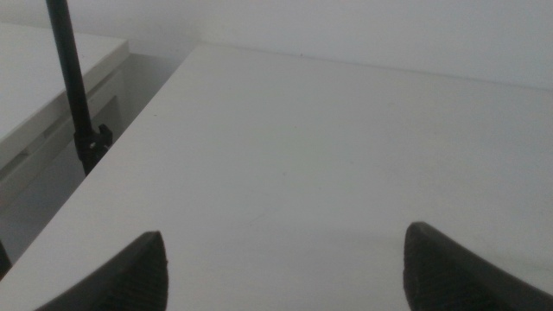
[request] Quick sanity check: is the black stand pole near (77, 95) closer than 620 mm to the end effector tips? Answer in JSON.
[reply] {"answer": true}
